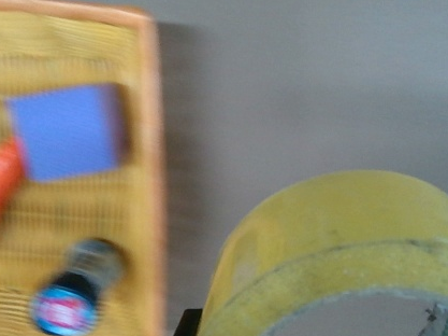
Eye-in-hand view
Suppose the blue block located at (66,131) leans over sideways onto the tape. Which side of the blue block located at (66,131) should be propped, left or right, camera's view?
[1] right [2] left
1
To touch the tape and then the small dark bottle located at (76,291), should the gripper travel to the left or right?
[1] left [2] right
1
Which of the blue block located at (66,131) or the tape leaves more empty space between itself and the bottom of the image?
[1] the blue block [2] the tape
1
In normalised coordinates running from -1 at the right edge to +1 at the left edge, is the blue block located at (66,131)'s horizontal coordinate positive or negative?
[1] positive [2] negative
1
Measuring sideways from the small dark bottle located at (76,291), which edge of the frame, right or left, could a ruler reach only in the longest distance?
[1] left [2] right
2
